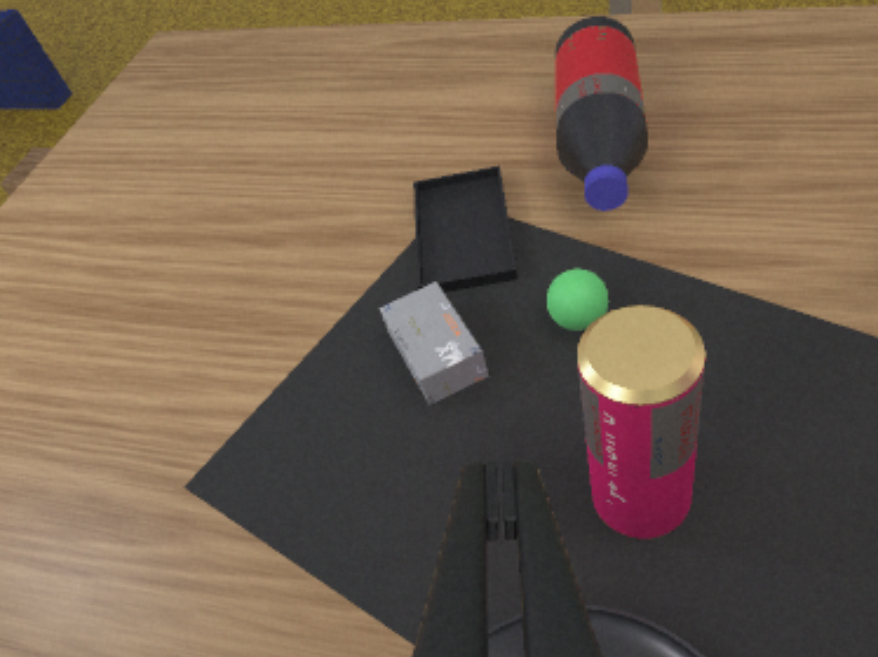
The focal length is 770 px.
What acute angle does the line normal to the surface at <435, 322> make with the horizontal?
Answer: 90 degrees
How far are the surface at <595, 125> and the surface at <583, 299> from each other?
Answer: 14.5 centimeters
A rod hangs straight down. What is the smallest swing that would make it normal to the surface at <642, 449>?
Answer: 90 degrees
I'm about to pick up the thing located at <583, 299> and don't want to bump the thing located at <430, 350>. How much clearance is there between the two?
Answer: 5.3 centimeters
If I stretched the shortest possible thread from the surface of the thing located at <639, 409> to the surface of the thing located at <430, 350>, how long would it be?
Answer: 9.9 centimeters
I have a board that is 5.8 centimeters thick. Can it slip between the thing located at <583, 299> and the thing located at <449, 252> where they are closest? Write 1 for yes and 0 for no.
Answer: 0
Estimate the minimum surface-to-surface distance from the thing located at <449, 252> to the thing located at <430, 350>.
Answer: 1.5 centimeters
